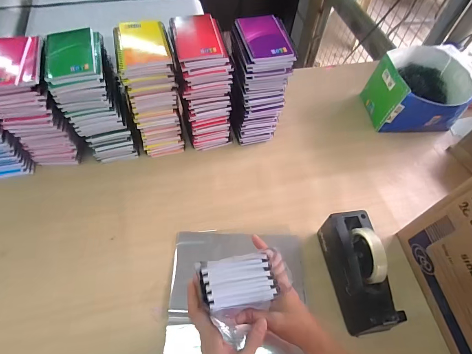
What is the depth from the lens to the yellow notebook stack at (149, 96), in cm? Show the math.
Edges: (140, 21), (159, 156)
Physical size parallel to the image plane ≈ 29.3 cm
Apparent size = sqrt((159 - 140)^2 + (156 - 21)^2) = 136 px
Focal length ≈ 290 px
Depth = focal length * physical size / apparent size = 290 * 29.3 / 136 = 62.5 cm
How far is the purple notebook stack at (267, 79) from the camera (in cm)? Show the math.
Edges: (262, 16), (265, 141)
Physical size parallel to the image plane ≈ 28.7 cm
Apparent size = sqrt((265 - 262)^2 + (141 - 16)^2) = 125 px
Depth = focal length * physical size / apparent size = 290 * 28.7 / 125 = 66.6 cm
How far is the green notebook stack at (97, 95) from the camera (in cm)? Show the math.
Edges: (61, 31), (110, 161)
Physical size parallel to the image plane ≈ 29.0 cm
Apparent size = sqrt((110 - 61)^2 + (161 - 31)^2) = 139 px
Depth = focal length * physical size / apparent size = 290 * 29.0 / 139 = 60.5 cm
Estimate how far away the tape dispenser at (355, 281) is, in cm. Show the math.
Edges: (335, 212), (380, 331)
Physical size parallel to the image plane ≈ 22.8 cm
Apparent size = sqrt((380 - 335)^2 + (331 - 212)^2) = 127 px
Depth = focal length * physical size / apparent size = 290 * 22.8 / 127 = 52.1 cm
